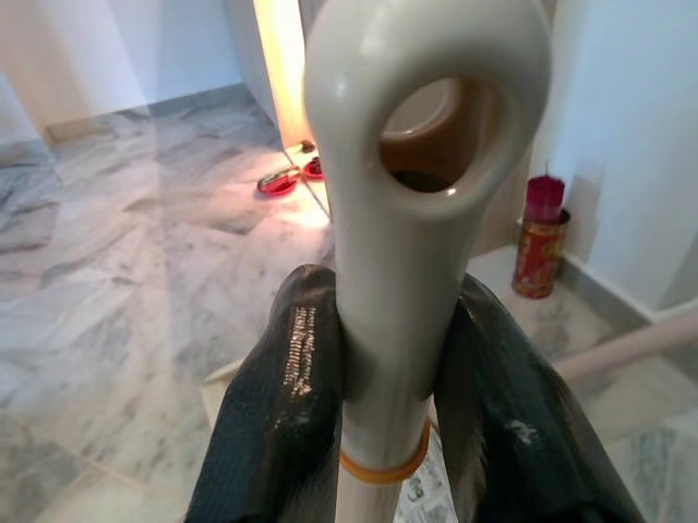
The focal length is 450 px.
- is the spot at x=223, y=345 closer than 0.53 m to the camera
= no
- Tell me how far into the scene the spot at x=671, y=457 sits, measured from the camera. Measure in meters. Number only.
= 0.811
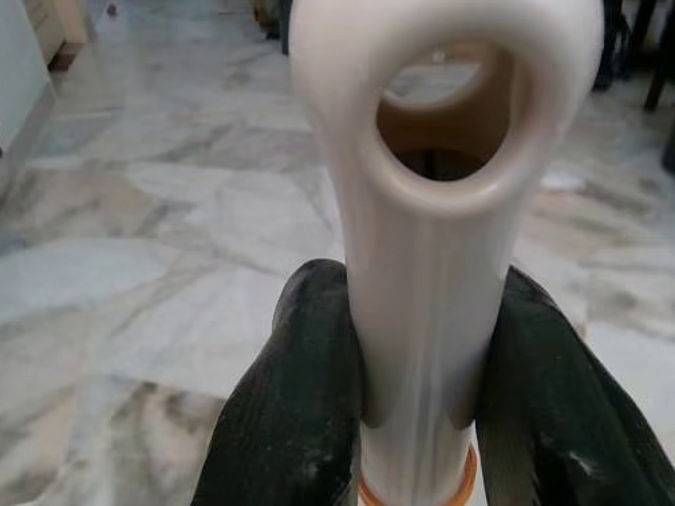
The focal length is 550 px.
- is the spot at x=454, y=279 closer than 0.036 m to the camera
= no
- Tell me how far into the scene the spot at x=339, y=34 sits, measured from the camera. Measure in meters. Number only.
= 0.073
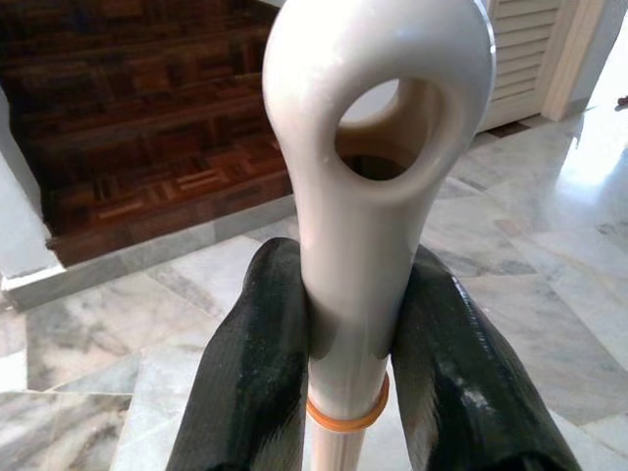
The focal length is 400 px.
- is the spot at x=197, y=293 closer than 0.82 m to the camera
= no
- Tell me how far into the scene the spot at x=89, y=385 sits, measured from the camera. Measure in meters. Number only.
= 0.886
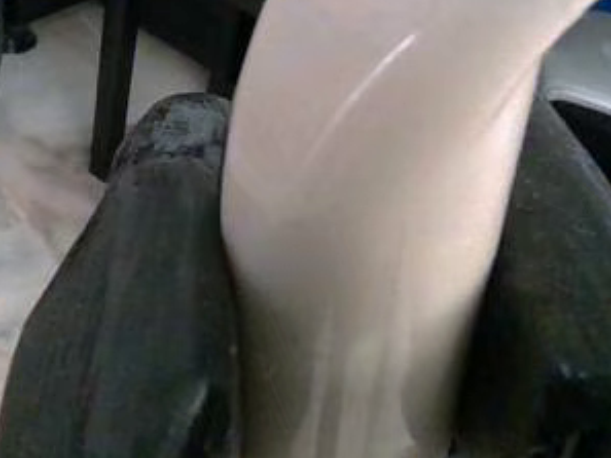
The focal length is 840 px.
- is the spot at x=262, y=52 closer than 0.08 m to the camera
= yes
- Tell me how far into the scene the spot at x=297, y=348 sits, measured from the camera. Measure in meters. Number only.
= 0.068
